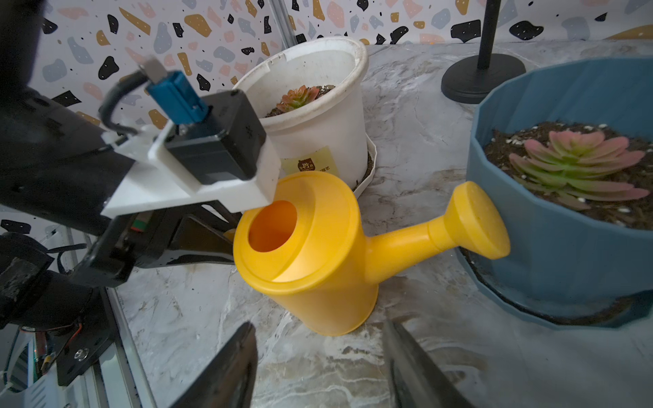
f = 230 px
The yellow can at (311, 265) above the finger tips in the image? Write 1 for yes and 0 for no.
1.
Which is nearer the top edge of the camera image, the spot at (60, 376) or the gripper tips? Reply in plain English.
The gripper tips are nearer the top of the camera image than the spot at (60, 376).
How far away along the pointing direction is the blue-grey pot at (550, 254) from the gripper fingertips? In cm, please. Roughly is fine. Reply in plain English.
The approach depth from the fingertips to the blue-grey pot at (550, 254) is about 4 cm.
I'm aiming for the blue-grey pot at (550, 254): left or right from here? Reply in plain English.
The lateral correction needed for the blue-grey pot at (550, 254) is to the right.
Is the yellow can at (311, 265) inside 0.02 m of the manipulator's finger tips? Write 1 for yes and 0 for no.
0
